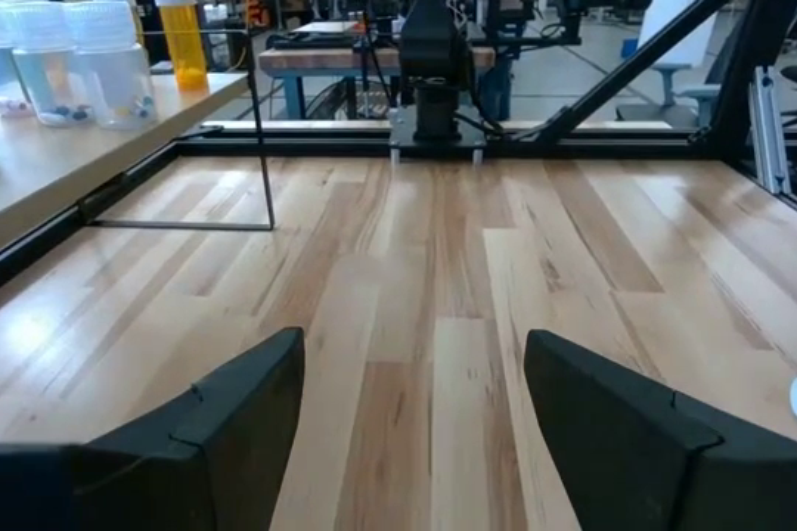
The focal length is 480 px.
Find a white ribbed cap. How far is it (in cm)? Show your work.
Position in the image: (34, 36)
Edge pixels: (8, 26), (67, 26)
Size in pixels = 67 − 8 = 59 px
Actual size ≈ 3.2 cm
Depth = focal length × actual size / size in pixels = 480 × 3.2 / 59 = 26.0 cm
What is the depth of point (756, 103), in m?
0.539
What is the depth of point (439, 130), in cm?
62.5
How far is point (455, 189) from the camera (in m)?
0.547
